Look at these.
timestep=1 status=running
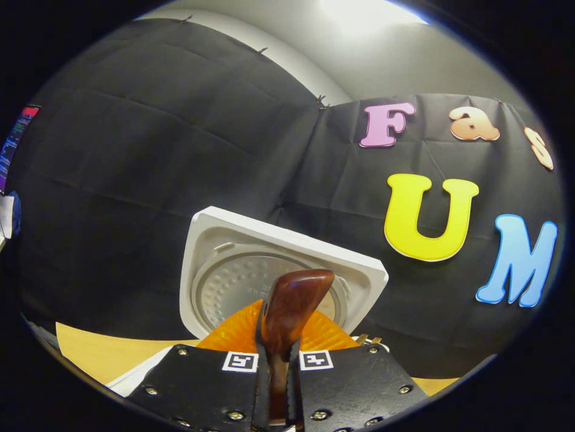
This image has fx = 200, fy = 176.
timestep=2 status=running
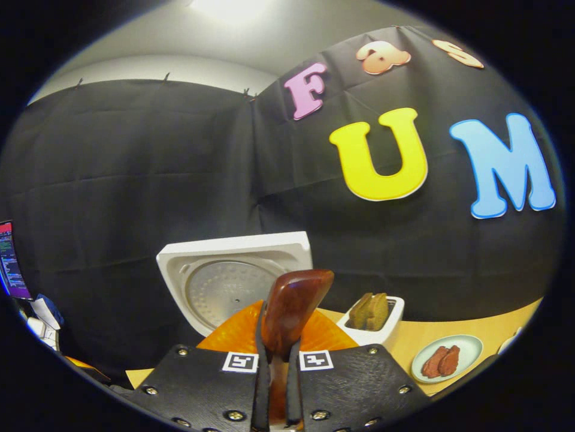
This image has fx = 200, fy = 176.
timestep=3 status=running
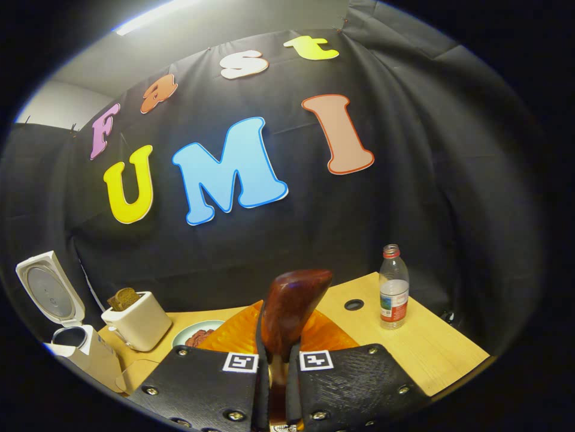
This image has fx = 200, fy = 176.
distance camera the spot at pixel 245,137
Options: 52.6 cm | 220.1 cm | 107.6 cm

52.6 cm

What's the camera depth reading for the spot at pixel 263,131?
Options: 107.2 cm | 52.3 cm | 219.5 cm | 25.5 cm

52.3 cm

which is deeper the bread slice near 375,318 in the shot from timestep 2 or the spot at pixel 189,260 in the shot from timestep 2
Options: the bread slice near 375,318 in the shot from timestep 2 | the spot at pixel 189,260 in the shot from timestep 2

the bread slice near 375,318 in the shot from timestep 2

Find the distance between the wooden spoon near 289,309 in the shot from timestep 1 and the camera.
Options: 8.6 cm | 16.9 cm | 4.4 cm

8.6 cm

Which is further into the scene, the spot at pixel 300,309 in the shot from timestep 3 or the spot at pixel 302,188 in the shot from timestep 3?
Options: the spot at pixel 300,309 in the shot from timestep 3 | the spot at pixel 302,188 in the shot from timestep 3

the spot at pixel 302,188 in the shot from timestep 3

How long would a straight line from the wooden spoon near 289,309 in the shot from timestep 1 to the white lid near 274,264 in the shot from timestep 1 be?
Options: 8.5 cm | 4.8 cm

8.5 cm

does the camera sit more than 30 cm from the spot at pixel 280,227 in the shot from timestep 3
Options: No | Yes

Yes

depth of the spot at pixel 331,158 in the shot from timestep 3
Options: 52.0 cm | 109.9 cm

52.0 cm

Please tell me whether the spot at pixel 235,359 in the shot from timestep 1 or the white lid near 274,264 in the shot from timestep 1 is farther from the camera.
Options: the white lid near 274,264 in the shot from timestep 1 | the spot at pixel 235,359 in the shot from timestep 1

the white lid near 274,264 in the shot from timestep 1

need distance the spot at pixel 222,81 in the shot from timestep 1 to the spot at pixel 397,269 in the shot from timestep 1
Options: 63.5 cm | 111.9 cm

111.9 cm

